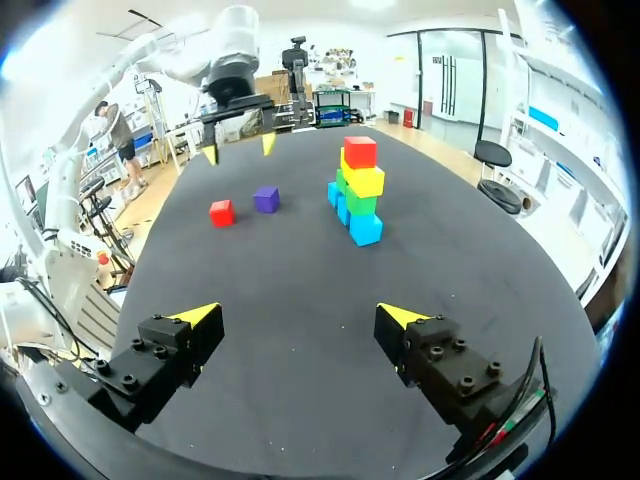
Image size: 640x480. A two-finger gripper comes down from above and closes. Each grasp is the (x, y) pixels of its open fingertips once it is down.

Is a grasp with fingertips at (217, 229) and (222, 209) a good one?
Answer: Yes

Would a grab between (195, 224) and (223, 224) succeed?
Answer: No

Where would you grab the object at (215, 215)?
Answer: [[209, 218], [240, 216]]

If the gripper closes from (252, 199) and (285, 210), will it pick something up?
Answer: Yes

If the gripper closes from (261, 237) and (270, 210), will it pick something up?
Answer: No

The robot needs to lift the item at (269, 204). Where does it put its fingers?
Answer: [[254, 218], [281, 192]]

